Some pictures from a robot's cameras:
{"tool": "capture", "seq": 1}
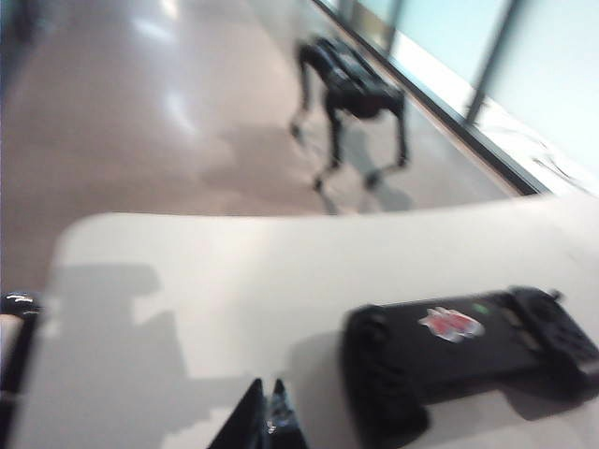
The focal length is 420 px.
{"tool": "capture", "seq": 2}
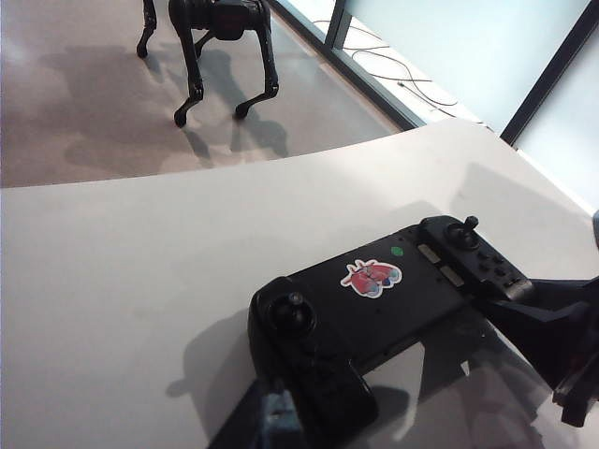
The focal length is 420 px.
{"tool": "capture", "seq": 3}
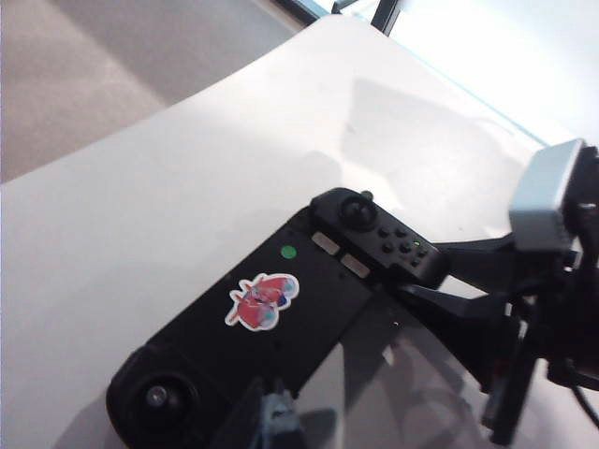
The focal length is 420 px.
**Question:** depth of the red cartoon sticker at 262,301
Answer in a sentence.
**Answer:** The red cartoon sticker at 262,301 sits about 0.27m away.

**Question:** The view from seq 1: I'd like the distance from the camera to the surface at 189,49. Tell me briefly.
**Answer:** Depth: 2.61m.

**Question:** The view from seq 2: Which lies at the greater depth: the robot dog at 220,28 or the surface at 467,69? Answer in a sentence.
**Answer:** I think the surface at 467,69.

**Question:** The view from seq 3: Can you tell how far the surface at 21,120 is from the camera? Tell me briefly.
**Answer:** Estimated at 1.03m.

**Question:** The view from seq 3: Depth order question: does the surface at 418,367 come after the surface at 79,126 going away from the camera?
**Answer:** No

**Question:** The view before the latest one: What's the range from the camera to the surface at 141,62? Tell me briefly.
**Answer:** Around 1.67m.

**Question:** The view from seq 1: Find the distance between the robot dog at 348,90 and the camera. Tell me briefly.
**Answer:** Around 1.42m.

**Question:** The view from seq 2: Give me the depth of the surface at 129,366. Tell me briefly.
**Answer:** 0.25m or so.

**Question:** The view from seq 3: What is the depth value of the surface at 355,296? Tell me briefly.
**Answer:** Looks like 0.28m.

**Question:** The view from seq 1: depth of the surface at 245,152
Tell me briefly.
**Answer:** Somewhere near 1.82m.

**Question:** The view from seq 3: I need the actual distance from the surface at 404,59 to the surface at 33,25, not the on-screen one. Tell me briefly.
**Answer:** Looks like 1.18m.

